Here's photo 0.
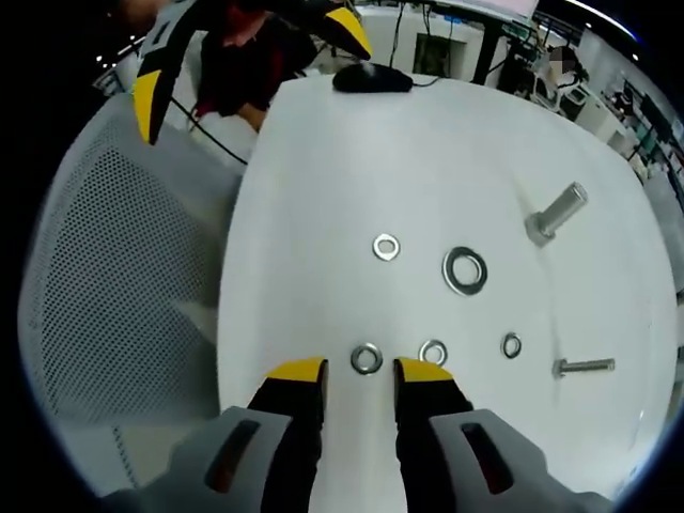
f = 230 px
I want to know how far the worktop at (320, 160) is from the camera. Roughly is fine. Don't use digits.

Seven inches

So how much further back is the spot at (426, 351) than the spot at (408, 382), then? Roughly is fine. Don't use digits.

Two inches

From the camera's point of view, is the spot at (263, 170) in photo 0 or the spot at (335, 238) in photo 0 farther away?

The spot at (263, 170) in photo 0

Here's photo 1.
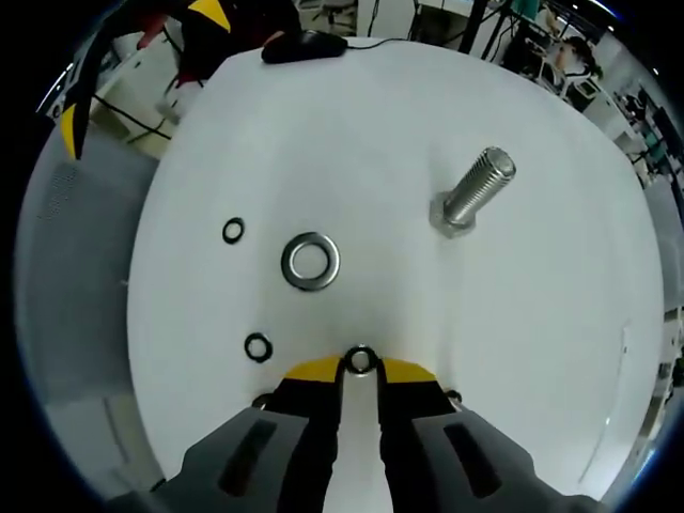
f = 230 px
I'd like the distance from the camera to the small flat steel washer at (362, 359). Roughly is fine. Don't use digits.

Five inches

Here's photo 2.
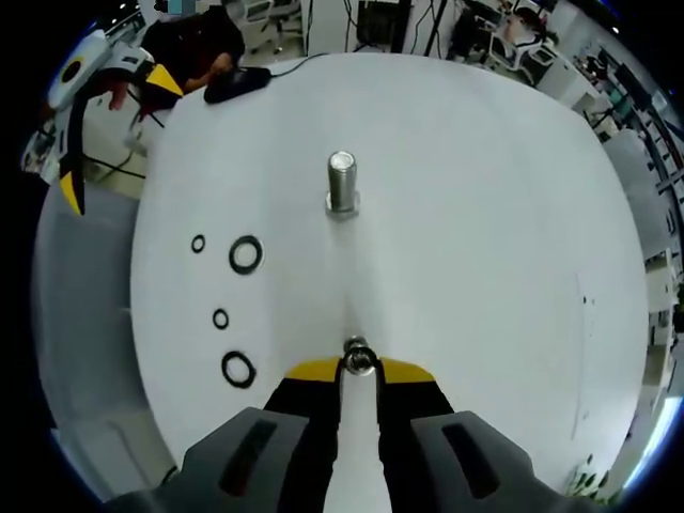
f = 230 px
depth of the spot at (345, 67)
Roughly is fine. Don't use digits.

Ten inches

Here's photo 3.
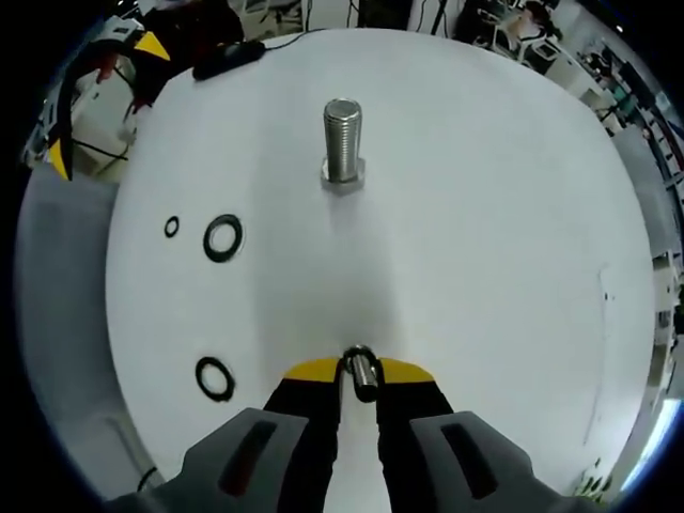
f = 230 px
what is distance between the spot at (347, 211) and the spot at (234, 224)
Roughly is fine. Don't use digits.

Three inches

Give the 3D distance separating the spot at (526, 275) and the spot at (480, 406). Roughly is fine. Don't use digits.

Four inches

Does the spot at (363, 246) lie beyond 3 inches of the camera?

Yes

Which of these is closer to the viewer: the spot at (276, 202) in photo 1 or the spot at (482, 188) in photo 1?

The spot at (482, 188) in photo 1

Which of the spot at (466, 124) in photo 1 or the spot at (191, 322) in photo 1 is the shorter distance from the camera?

The spot at (191, 322) in photo 1

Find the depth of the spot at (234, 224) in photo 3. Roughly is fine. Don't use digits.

Six inches

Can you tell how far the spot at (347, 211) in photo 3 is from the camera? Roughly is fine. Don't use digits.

Six inches

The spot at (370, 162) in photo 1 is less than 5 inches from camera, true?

No

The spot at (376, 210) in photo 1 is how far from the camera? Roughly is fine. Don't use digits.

Six inches

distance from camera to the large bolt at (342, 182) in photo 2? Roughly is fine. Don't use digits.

Six inches

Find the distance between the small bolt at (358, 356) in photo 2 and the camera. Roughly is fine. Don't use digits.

Five inches

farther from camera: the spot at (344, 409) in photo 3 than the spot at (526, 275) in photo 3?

No

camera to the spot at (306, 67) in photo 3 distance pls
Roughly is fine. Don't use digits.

Seven inches

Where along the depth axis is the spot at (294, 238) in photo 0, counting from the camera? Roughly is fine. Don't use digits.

Six inches

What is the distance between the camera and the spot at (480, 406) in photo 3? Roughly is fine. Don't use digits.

Five inches

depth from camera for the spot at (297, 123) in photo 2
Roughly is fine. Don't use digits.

Nine inches

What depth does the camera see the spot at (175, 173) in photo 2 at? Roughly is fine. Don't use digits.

Eight inches

